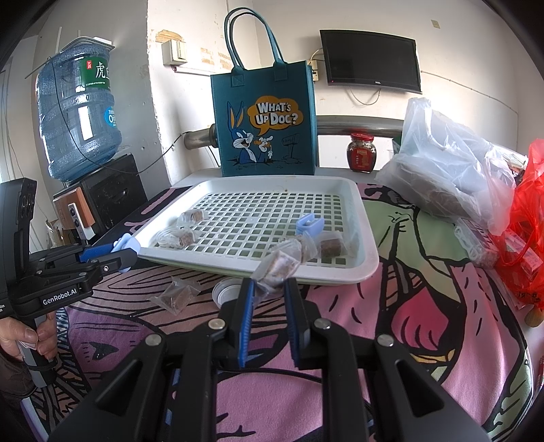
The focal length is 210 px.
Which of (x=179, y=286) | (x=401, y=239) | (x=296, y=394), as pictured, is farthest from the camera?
(x=401, y=239)

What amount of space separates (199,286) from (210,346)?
0.539ft

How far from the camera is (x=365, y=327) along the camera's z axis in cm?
15.3

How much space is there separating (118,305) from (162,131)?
0.51 m

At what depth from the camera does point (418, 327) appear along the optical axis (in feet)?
0.45

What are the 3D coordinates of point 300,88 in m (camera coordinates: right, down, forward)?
(0.070, -0.325, 0.399)

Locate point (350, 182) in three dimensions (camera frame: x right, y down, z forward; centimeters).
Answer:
(14.3, -8.4, 34.4)

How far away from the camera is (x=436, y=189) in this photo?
0.26 meters

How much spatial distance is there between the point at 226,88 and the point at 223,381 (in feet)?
1.89

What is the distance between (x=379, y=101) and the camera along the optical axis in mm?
1188

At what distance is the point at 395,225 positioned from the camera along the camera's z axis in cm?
27.2

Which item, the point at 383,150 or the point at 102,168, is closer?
the point at 102,168

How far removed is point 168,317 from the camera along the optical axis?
182mm

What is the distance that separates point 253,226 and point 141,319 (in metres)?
0.19

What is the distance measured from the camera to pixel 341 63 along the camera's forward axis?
41.50 inches

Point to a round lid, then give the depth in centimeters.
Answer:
(226,292), 20.2 centimeters

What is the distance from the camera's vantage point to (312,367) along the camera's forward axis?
6.6 cm

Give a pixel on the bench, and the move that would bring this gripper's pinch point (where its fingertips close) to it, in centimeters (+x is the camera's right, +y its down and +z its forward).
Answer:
(340, 316), offset (6.2, 4.1, 3.8)

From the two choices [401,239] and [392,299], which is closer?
[392,299]
